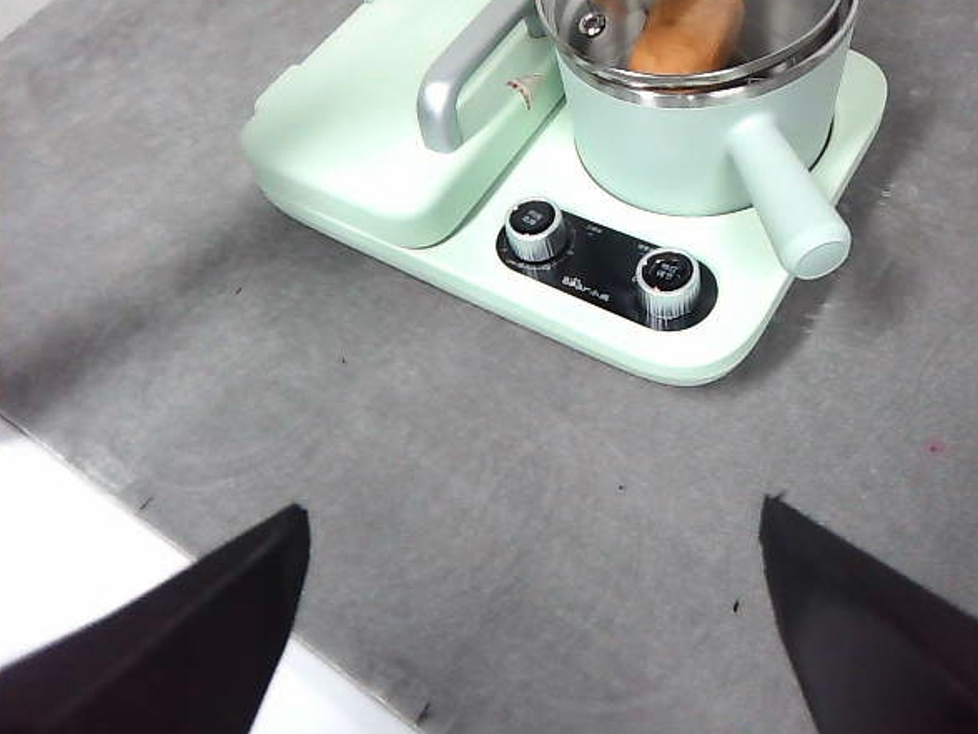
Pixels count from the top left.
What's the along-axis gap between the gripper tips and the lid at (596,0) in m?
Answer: 0.34 m
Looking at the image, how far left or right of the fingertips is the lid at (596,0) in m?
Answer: right: 0.03 m
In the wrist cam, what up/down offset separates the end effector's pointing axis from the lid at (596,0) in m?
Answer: up: 0.10 m
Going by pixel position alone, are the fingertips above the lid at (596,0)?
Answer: no
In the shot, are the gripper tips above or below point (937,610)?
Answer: above
